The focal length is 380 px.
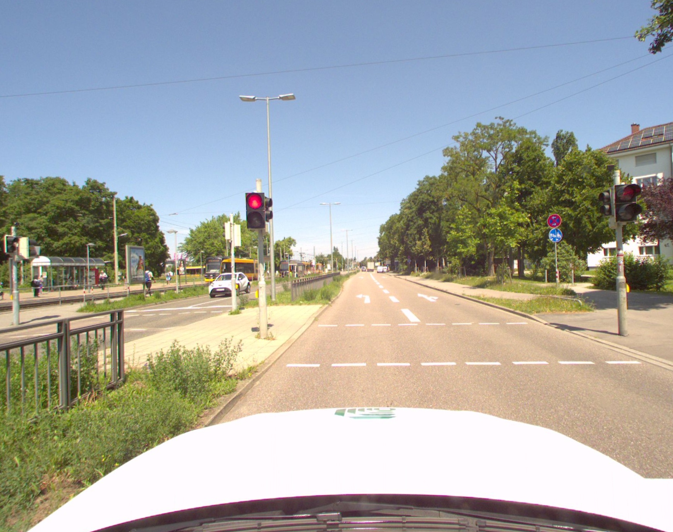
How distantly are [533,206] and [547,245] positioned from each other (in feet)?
16.3

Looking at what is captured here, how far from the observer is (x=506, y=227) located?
20541 millimetres

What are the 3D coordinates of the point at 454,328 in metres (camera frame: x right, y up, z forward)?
(2.88, -1.50, 8.95)

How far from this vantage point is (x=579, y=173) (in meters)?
27.2

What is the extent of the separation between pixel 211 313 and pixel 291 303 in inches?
116

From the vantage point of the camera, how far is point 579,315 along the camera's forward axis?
9.71 metres

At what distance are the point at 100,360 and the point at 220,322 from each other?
6.32 meters

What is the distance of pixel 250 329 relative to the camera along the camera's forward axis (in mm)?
9152

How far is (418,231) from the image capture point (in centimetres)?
5869

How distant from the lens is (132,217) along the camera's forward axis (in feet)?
221

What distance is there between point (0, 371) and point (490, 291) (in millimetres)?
18762

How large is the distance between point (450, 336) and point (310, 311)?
5.37 meters

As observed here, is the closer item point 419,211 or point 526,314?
point 526,314

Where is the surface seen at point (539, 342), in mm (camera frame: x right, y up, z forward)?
(3973, -1465, 7057)

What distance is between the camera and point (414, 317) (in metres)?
10.9

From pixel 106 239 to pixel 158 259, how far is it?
47.9 ft

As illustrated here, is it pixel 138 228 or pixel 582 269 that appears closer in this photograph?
pixel 582 269

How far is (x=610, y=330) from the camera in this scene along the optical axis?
7738 mm

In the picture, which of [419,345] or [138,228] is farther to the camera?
[138,228]

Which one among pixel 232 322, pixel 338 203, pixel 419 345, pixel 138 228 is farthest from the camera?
pixel 138 228

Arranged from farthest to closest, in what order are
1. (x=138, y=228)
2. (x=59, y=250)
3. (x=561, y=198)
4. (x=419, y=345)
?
(x=138, y=228)
(x=59, y=250)
(x=561, y=198)
(x=419, y=345)

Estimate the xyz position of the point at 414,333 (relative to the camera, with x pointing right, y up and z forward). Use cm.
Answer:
(178, -149, 831)

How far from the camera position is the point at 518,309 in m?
11.4
